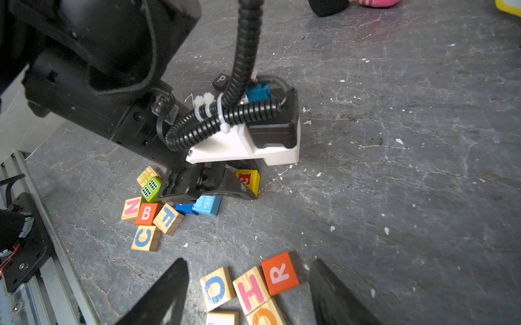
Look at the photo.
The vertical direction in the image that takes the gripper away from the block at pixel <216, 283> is up.
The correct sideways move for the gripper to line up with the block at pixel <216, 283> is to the left.
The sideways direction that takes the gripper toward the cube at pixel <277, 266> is right.
